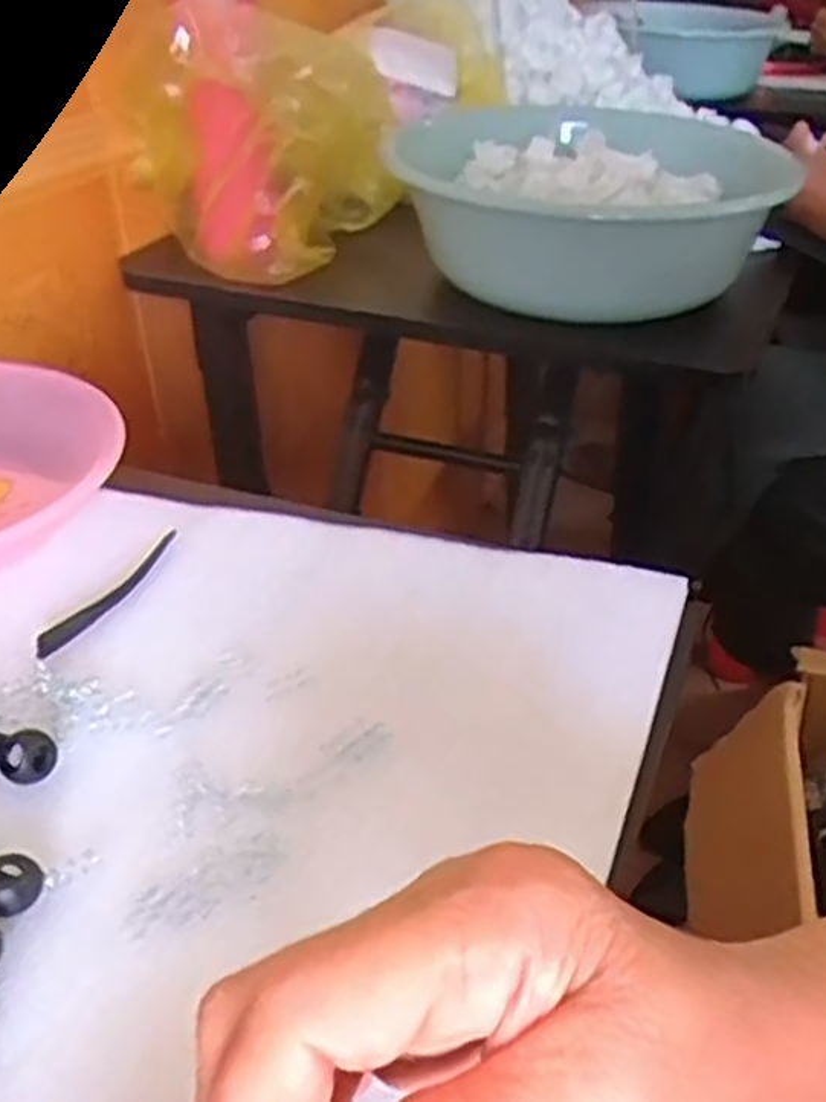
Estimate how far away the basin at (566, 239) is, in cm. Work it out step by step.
Edges: (384, 161), (804, 176)
Real size ≈ 31.3 cm
Apparent size = sqrt((804 - 384)^2 + (176 - 161)^2) = 420 px
Focal length ≈ 1030 px
Depth = focal length * real size / apparent size = 1030 * 31.3 / 420 = 76.8 cm
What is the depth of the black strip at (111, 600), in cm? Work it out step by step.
Edges: (35, 650), (176, 536)
Real size ≈ 7.5 cm
Apparent size = sqrt((176 - 35)^2 + (650 - 536)^2) = 181 px
Depth = focal length * real size / apparent size = 1030 * 7.5 / 181 = 42.7 cm
